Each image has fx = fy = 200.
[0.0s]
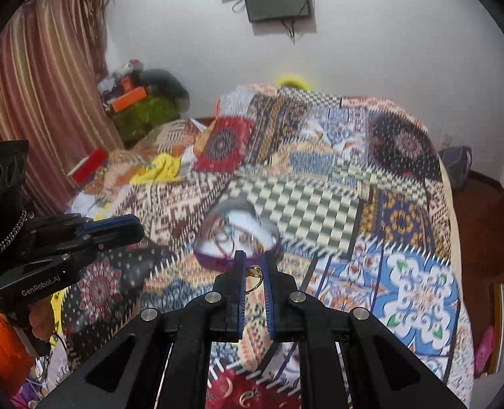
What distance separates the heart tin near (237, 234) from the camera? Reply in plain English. It's roughly 24.4 cm from the lens.
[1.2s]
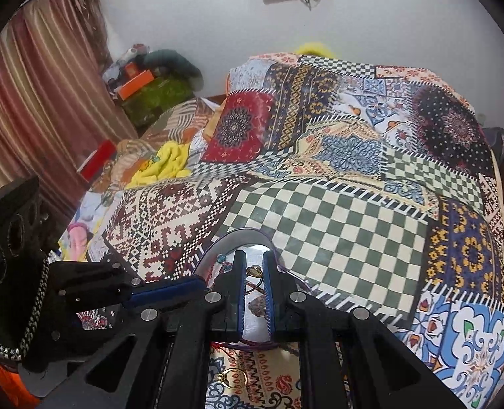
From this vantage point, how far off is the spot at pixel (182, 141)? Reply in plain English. I'd estimate 79.6 cm.
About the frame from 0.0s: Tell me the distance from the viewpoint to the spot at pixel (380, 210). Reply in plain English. 26.1 cm from the camera.
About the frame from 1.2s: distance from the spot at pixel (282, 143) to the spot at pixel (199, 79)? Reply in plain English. Around 142.7 cm, point to point.
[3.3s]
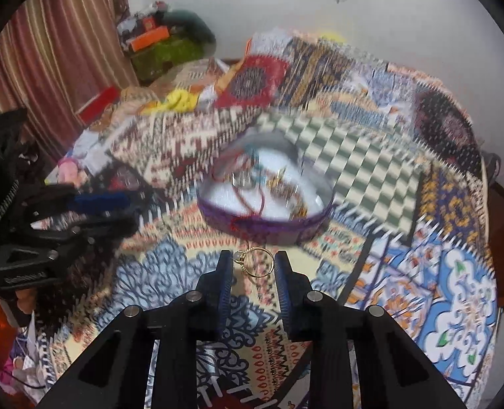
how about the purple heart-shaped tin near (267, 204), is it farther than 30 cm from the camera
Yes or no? no
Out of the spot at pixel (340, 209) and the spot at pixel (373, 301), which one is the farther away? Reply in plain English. Probably the spot at pixel (340, 209).
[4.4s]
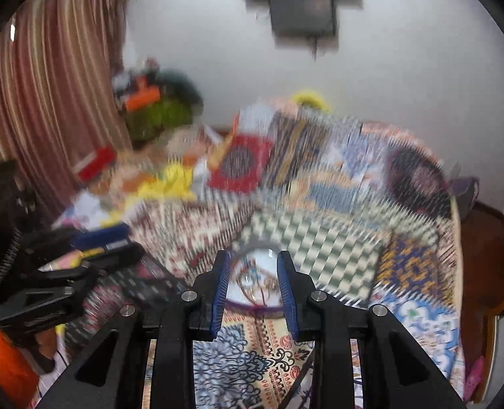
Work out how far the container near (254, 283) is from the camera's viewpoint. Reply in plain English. It's roughly 22.5 cm from the lens.
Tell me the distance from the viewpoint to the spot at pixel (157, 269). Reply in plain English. Close to 26.8 cm.
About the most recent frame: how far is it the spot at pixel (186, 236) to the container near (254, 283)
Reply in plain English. The distance is about 15.0 cm.
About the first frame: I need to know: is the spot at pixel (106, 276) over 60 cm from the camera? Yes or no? no
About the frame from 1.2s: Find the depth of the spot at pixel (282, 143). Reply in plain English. About 42.8 cm from the camera.
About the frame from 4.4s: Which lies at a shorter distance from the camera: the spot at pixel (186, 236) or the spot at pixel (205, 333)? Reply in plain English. That's the spot at pixel (205, 333).
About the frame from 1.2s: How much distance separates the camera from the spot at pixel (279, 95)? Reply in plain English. The camera is 44.3 cm from the spot at pixel (279, 95).
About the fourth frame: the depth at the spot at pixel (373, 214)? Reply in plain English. That's 33.8 cm.
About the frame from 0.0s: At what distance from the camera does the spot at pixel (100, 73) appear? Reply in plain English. Roughly 129.0 cm from the viewpoint.
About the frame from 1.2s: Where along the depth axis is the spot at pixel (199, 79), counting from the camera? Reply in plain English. The camera is 141.9 cm from the spot at pixel (199, 79).
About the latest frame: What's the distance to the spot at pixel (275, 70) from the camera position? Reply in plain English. Close to 117.0 cm.
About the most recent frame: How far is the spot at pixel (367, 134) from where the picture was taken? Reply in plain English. Depth: 60.4 cm.
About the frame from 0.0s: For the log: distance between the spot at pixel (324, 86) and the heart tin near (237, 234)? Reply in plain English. They're about 131.0 cm apart.
